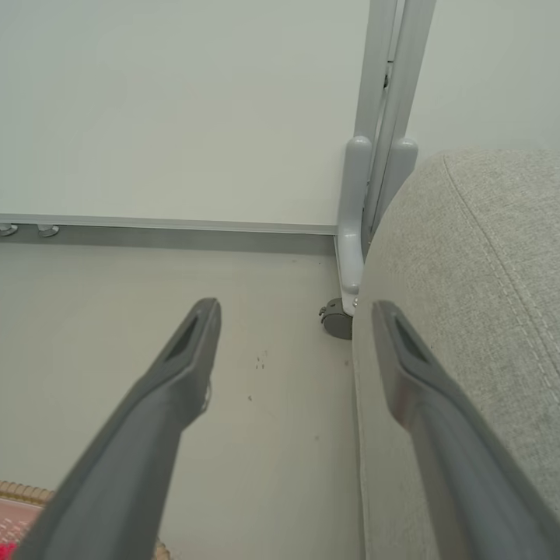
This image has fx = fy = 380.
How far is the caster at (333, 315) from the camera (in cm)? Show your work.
True span ≈ 6.1 cm
Opposite edges: (327, 303), (346, 339)
Span in the image = √((346 − 327)² + (339 − 303)²) = 41 px
Distance from the camera = focal length × true span / span in the image = 380 × 6.1 / 41 = 56.5 cm
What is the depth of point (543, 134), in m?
0.551
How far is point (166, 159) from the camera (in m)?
0.607
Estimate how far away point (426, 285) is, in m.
0.239
